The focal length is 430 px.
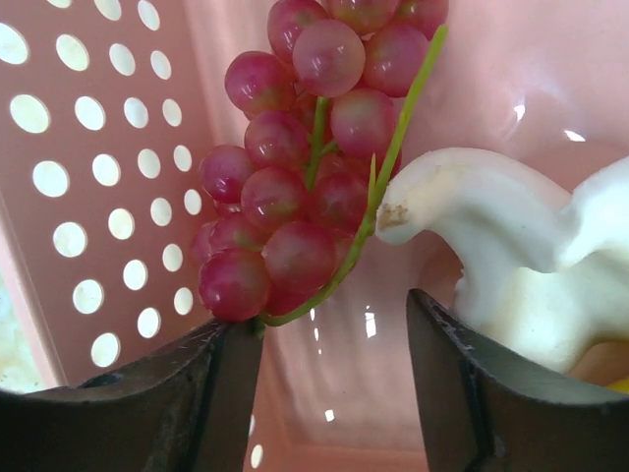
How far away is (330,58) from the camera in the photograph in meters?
0.10

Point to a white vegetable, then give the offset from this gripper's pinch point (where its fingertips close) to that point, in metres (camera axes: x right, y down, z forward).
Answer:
(599, 256), offset (0.065, -0.016, -0.046)

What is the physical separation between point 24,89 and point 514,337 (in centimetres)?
13.9

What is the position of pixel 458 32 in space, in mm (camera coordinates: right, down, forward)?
(44, -63, 128)

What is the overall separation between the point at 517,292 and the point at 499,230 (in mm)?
20

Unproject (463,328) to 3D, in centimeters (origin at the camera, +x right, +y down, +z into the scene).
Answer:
(3.7, 2.3, 10.2)

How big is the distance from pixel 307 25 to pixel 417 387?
107mm

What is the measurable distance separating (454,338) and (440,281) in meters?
0.06

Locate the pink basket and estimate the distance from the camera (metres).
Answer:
[78,147], 0.111 metres

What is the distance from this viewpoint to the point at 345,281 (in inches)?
6.44

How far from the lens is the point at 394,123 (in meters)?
0.11

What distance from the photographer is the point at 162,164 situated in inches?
5.37

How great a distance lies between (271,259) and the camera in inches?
4.12

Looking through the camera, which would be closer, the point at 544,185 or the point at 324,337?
the point at 544,185

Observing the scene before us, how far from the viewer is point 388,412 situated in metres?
0.17

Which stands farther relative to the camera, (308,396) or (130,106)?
(308,396)

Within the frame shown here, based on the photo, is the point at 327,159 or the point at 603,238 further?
the point at 327,159

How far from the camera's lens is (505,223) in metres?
0.10

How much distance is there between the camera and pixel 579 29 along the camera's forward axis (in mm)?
116
